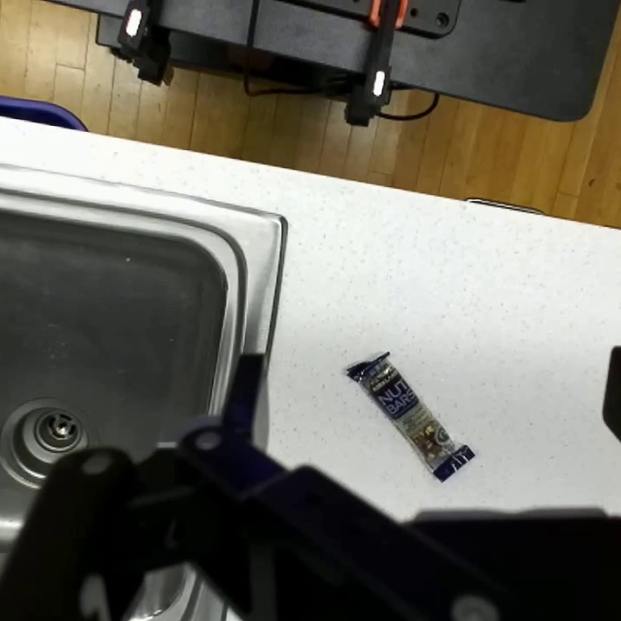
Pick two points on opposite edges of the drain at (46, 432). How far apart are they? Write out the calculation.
Actual size ~ 10.8 cm
Edge pixels: (3, 465), (76, 410)
Size in pixels = sqrt((76 - 3)**2 + (465 - 410)**2) = 91 px
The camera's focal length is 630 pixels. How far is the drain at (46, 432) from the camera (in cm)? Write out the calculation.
Distance = focal length * actual size / size in pixels = 630 * 10.8 / 91 = 74.8 cm
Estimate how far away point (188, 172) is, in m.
0.573
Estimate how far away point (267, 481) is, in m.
0.097
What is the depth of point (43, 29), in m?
1.307
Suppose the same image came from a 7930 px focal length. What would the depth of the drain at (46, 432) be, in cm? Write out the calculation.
Distance = focal length * actual size / size in pixels = 7930 * 10.8 / 91 = 941.1 cm
